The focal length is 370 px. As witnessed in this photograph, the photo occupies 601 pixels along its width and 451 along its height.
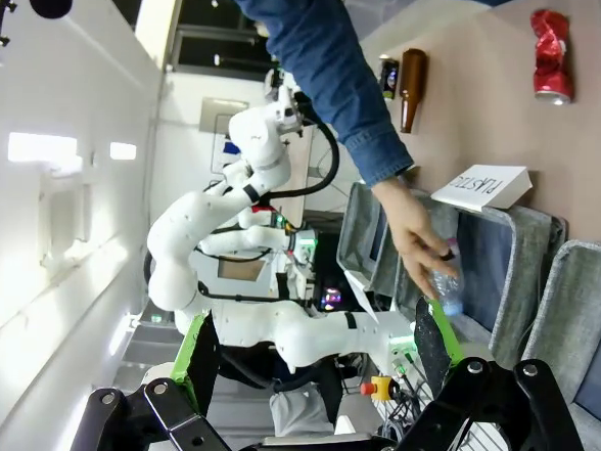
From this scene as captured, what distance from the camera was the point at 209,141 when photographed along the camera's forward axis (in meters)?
5.447

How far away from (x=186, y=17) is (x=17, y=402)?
5671 mm

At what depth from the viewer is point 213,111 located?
543.0 centimetres

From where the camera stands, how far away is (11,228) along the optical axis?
1.837 metres

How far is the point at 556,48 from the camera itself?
0.352m

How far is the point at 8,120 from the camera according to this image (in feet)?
5.545

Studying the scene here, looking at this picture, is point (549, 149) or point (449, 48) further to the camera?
point (449, 48)

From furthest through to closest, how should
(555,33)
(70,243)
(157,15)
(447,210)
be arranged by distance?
(157,15) > (70,243) > (447,210) > (555,33)

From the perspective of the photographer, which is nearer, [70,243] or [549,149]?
[549,149]

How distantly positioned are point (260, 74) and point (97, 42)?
3.110 m

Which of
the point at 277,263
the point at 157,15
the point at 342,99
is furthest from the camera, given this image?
the point at 157,15

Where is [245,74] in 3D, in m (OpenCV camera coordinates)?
(-0.866, -2.386, 5.493)

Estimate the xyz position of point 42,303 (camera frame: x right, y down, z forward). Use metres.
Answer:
(-1.876, 0.558, 2.202)

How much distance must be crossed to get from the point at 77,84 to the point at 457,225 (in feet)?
10.325

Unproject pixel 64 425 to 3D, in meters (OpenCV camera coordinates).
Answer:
(-1.917, 1.615, 2.265)

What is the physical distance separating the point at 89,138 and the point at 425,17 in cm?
301.8

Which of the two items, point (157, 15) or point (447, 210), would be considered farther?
point (157, 15)

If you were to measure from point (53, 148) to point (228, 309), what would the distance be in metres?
2.366

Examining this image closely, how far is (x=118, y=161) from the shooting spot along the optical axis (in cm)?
386.2

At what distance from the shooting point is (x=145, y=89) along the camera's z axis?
14.978ft

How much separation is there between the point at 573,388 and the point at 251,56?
6.007 metres

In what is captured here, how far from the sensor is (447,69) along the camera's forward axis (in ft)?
2.138

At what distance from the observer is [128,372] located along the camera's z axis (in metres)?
3.567
